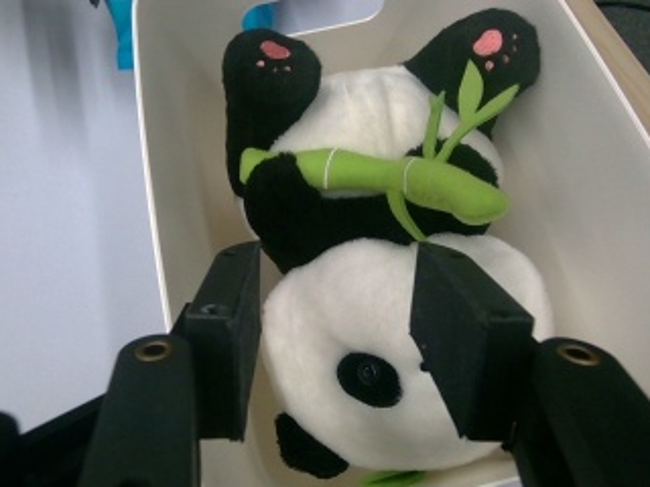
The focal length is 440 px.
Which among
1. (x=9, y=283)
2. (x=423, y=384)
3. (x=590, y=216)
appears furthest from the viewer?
(x=9, y=283)

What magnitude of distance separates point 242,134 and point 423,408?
149 millimetres

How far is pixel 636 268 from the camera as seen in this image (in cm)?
18.6

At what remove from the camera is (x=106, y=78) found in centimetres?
35.5

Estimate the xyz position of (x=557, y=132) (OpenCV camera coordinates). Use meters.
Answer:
(0.107, -0.051, 0.211)

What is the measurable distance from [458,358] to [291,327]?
0.431 ft

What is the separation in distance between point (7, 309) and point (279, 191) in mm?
225

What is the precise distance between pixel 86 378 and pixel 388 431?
0.199m

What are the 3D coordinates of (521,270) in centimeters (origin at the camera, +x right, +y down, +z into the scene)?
(8.9, 1.3, 20.9)

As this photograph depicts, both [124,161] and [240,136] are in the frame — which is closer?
[240,136]

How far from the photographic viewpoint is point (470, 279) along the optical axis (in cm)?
8.6

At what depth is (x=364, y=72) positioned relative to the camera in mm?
226

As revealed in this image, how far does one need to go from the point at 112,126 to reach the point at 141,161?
0.042 meters

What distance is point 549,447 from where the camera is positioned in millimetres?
66

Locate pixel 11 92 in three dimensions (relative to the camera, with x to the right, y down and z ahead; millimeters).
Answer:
(-262, -126, 348)

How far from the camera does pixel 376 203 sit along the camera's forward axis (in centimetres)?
20.5

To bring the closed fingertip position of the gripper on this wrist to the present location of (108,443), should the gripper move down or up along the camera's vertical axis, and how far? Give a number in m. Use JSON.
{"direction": "down", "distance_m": 0.017}

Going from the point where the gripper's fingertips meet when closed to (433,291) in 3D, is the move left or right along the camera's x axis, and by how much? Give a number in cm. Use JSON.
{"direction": "right", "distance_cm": 2.1}

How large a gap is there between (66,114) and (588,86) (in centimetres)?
35.5

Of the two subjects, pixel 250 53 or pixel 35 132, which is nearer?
pixel 250 53

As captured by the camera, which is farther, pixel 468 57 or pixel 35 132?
pixel 35 132

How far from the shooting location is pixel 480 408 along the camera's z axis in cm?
7.5

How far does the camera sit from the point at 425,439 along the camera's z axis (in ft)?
0.608

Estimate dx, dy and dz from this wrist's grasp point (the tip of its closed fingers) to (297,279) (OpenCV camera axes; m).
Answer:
(-0.014, 0.011, 0.099)

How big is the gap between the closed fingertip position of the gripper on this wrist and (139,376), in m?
0.060

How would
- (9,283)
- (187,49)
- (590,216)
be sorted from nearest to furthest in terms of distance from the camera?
(590,216) < (187,49) < (9,283)

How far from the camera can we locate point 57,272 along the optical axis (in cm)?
29.6
